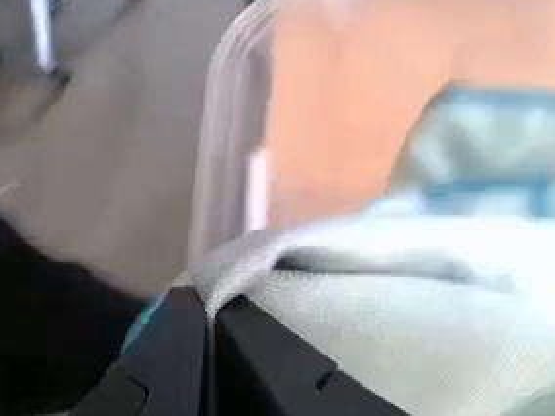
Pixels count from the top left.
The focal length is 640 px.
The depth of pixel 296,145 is 42cm.
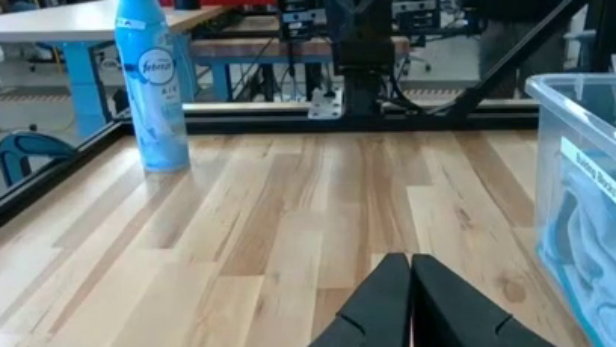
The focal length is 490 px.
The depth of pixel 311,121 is 76cm.
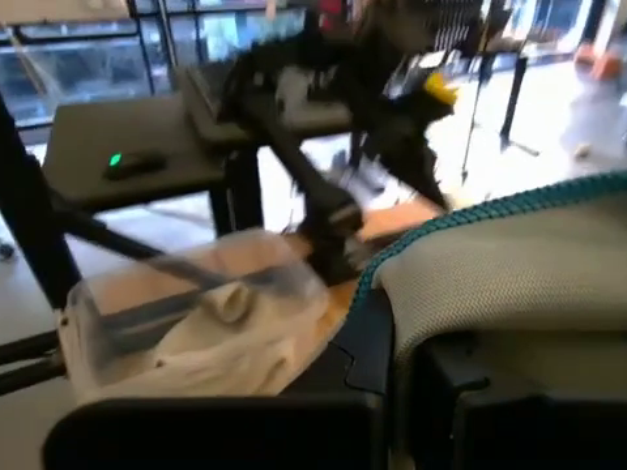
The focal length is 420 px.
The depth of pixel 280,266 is 62cm.
